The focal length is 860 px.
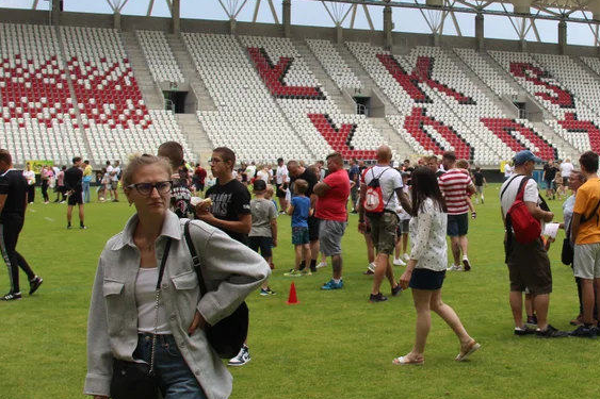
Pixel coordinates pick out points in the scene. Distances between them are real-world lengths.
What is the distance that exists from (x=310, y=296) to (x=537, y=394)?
4.57 metres

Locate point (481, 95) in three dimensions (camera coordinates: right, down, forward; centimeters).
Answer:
(950, -550, 4420)

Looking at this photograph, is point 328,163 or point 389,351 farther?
point 328,163

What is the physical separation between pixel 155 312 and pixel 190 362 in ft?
0.76

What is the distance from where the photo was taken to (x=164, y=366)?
3260mm

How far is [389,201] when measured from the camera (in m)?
10.1

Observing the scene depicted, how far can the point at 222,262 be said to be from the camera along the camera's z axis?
10.6 ft

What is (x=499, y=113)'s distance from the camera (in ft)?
141

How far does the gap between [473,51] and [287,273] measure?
125 feet

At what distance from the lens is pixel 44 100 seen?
36705 mm

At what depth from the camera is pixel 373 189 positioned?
33.9ft

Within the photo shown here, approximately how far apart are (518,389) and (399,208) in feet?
15.1

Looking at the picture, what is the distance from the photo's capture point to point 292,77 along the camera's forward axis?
138 ft

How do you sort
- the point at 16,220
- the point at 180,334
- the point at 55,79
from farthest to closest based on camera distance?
the point at 55,79 > the point at 16,220 > the point at 180,334

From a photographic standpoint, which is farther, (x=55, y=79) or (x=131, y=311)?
(x=55, y=79)

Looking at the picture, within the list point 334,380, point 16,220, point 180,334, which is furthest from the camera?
point 16,220

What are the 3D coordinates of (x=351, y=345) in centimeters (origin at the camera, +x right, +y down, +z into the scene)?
(45, 128, 750)

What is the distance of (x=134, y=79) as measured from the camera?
129ft

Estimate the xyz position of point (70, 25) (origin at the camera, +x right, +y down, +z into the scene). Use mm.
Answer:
(-10592, -8166, 41575)

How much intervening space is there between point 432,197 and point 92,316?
12.8 ft

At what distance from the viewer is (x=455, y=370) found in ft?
21.4

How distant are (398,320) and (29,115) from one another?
98.3 feet

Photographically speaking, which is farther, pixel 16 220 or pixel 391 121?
pixel 391 121
